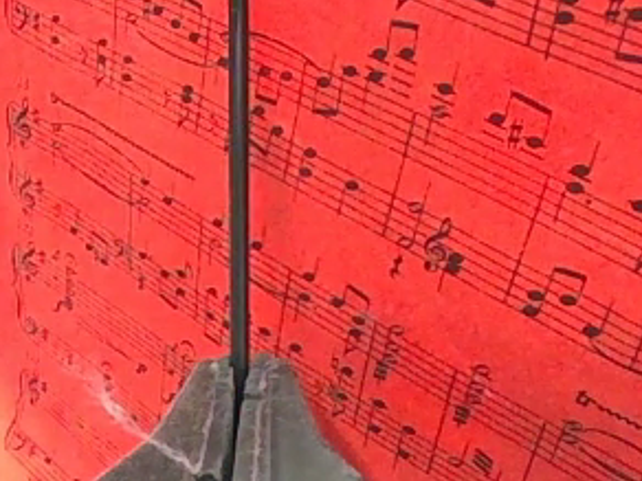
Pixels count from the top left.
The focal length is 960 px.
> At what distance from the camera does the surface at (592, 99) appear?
11.0 cm
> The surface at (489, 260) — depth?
12.7 cm
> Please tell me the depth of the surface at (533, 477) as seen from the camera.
13.7 cm
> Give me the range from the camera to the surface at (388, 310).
14.2 cm
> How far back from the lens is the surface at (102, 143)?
17.0 cm
